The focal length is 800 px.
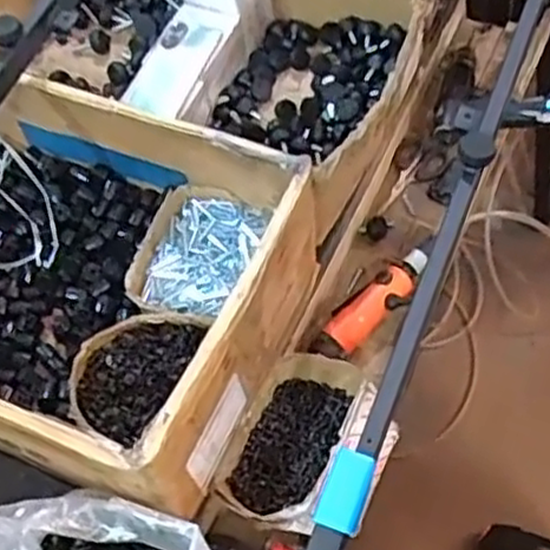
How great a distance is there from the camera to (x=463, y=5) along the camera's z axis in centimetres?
119.8

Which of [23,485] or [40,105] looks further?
[40,105]

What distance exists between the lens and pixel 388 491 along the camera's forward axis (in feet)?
4.672

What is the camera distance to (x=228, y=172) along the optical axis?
0.858 m

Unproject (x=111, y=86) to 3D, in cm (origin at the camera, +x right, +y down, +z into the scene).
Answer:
(-22.0, -25.3, 112.6)

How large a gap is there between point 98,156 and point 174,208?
5.33 inches

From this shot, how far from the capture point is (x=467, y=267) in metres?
1.690

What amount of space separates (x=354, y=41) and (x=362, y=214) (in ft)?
0.808

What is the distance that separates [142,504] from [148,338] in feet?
0.592

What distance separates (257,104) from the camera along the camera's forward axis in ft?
3.523

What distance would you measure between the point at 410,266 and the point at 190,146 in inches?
11.17

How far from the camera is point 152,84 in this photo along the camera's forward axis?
3.517 ft

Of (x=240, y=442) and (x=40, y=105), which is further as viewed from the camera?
(x=40, y=105)

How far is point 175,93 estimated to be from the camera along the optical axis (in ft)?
3.540

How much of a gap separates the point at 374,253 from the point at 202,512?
38.1cm

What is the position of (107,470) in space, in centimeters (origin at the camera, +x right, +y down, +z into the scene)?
(-13.7, 16.2, 66.1)

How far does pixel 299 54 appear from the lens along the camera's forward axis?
3.624 feet

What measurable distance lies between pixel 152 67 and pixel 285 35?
7.65 inches

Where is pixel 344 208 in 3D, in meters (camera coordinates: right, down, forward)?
(0.082, -0.077, 0.951)

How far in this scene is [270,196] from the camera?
862 mm
